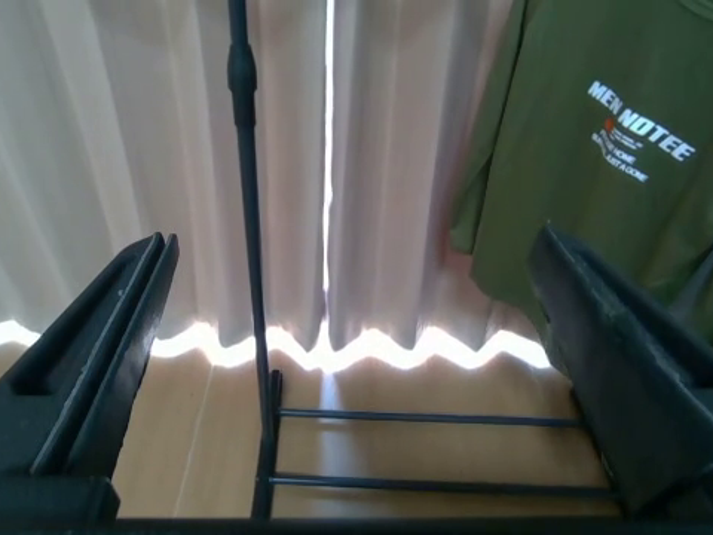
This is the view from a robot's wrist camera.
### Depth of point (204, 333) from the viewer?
1279 millimetres

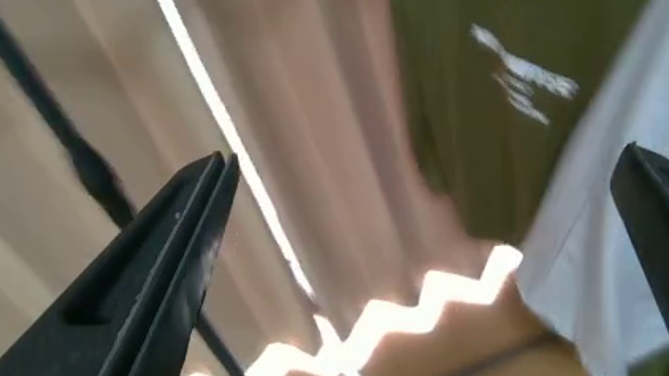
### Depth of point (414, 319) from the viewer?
1245 millimetres

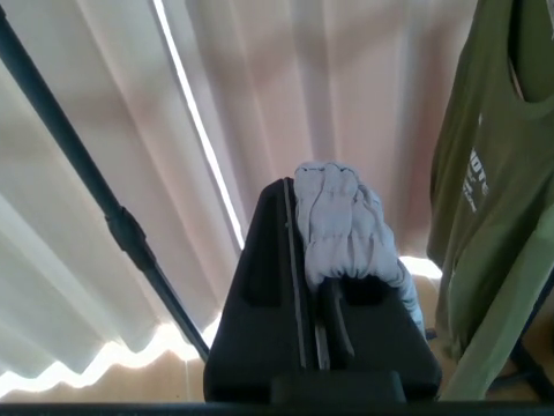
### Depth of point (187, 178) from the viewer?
778 millimetres

